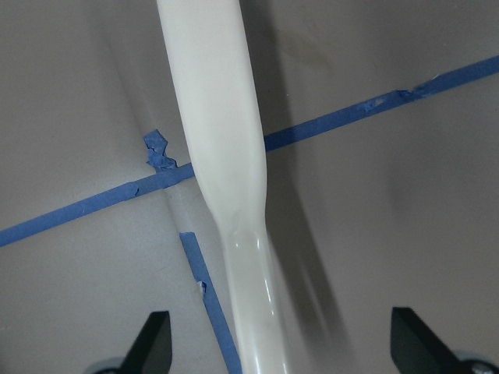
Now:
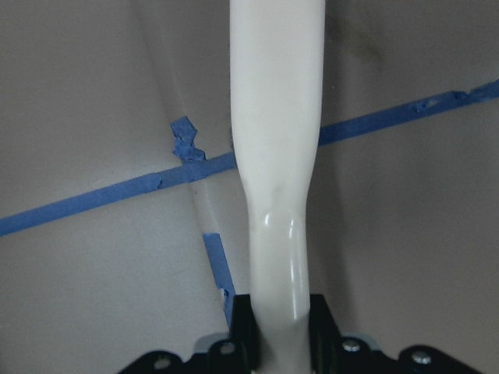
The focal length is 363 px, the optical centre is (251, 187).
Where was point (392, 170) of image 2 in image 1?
[346, 165]
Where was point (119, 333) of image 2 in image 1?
[111, 328]
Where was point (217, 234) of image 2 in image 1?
[192, 233]
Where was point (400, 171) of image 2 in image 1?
[353, 166]
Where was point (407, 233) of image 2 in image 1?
[363, 222]
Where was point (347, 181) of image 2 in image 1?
[306, 179]
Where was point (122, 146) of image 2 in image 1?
[101, 159]
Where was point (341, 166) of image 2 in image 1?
[299, 165]
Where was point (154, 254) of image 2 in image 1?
[137, 255]
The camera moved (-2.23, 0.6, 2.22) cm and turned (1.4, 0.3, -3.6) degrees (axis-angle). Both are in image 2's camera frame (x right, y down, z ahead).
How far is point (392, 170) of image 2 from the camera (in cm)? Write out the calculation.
In image 1: (346, 165)
Lens distortion: small
With the camera's turn undone = (346, 165) rotated by (-1.4, -0.3, 3.6) degrees = (345, 180)
Parallax in x = 345 − 392 = -47 px
Pixels from centre = 345 − 251 = 94 px
Depth = (focal length × move right − pixels from centre × move ahead) / parallax = (363 × (-2.23) − 94 × 2.22) / (-47) = (-809.49 − 208.68) / (-47) = -1018.17 / (-47) = 21.7 cm
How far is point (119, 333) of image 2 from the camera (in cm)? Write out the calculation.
In image 1: (111, 328)
Lens distortion: small
With the camera's turn undone = (111, 328) rotated by (-1.4, -0.3, 3.6) degrees = (98, 329)
Parallax in x = 98 − 119 = -21 px
Pixels from centre = 98 − 251 = -153 px
Depth = (focal length × move right − pixels from centre × move ahead) / parallax = (363 × (-2.23) − (-153) × 2.22) / (-21) = (-809.49 − (-339.66)) / (-21) = -469.83 / (-21) = 22.4 cm
